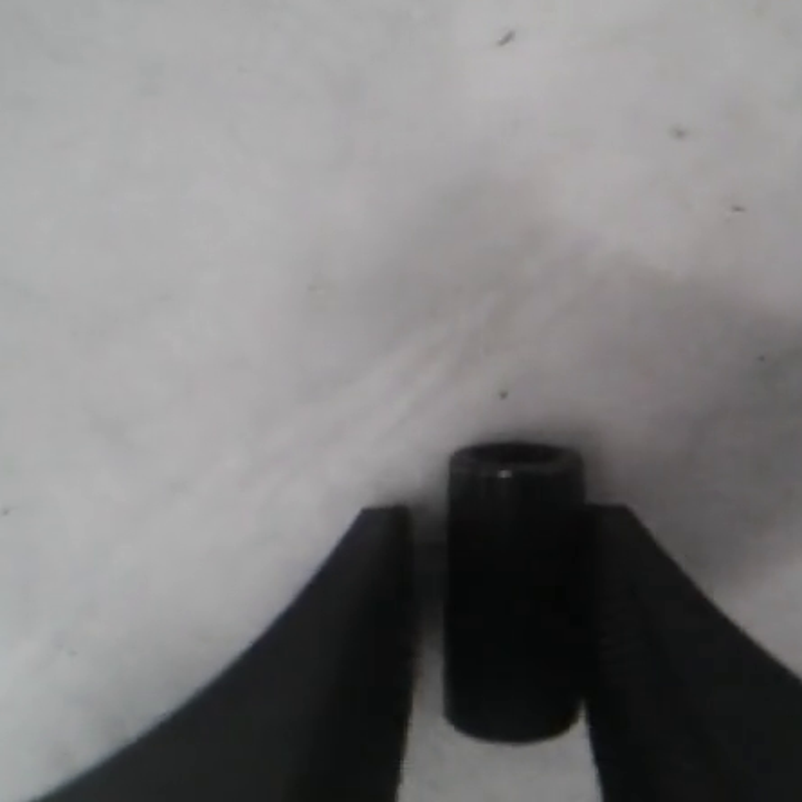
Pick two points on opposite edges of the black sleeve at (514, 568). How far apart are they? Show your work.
True size ≈ 3.7 cm
Opposite edges: (512, 743), (517, 442)
Size in the image = √((517 - 512)² + (743 - 442)²) = 301 px
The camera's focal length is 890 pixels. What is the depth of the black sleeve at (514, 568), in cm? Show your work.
Depth = focal length × true size / size in the image = 890 × 3.7 / 301 = 10.9 cm
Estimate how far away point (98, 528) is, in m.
0.123
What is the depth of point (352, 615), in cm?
8.7
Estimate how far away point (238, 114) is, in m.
0.120
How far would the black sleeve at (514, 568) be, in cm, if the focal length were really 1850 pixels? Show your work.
Depth = focal length × true size / size in the image = 1850 × 3.7 / 301 = 22.7 cm
